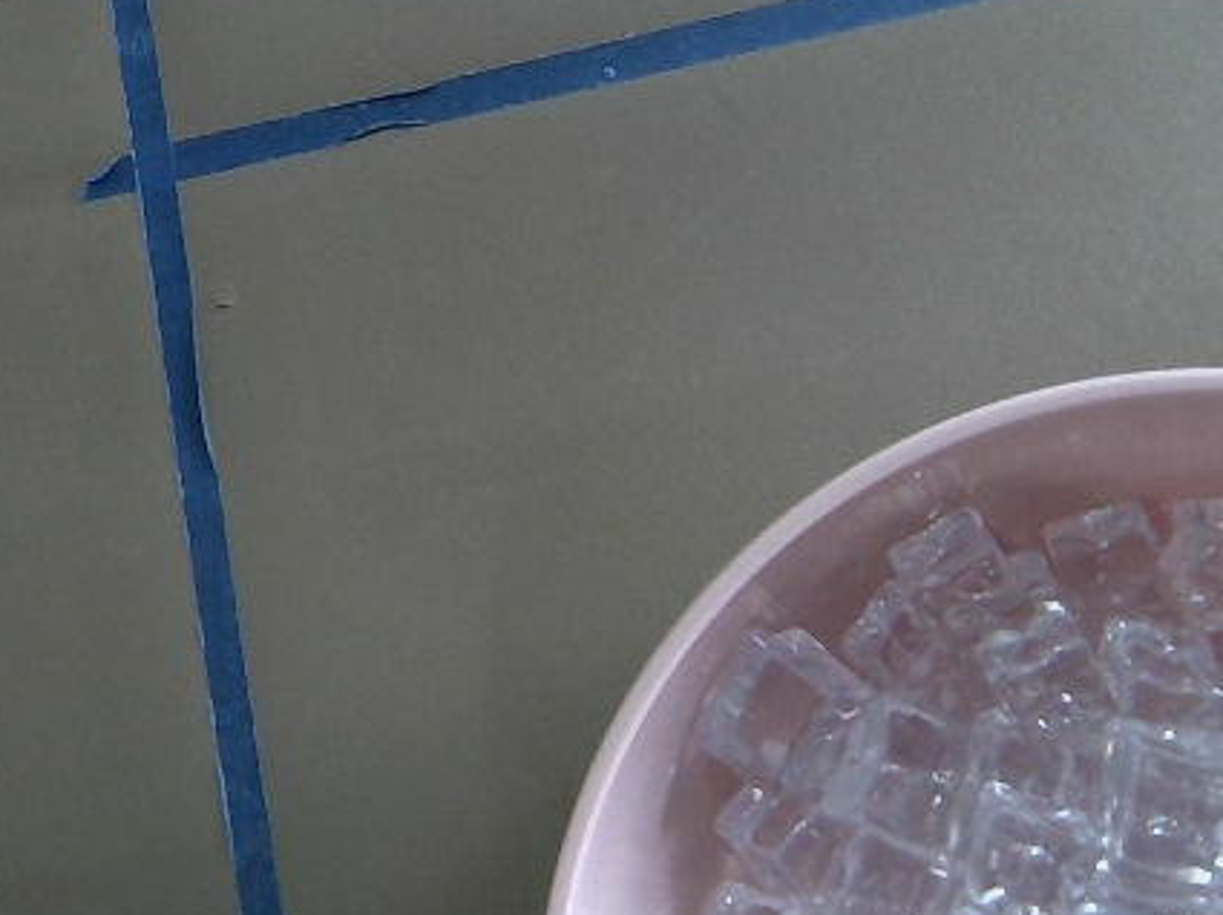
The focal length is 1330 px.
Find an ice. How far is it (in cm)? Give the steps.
Position in the image: (784, 680)
Edge pixels: (717, 759), (824, 651)
Span in the image = √((824 − 717)² + (759 − 651)²) = 152 px
Physical span ≈ 2.9 cm
Depth = focal length × physical span / span in the image = 1330 × 2.9 / 152 = 25.4 cm
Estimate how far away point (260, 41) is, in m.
0.33
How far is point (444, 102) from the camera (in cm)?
32.2
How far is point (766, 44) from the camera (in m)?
0.31
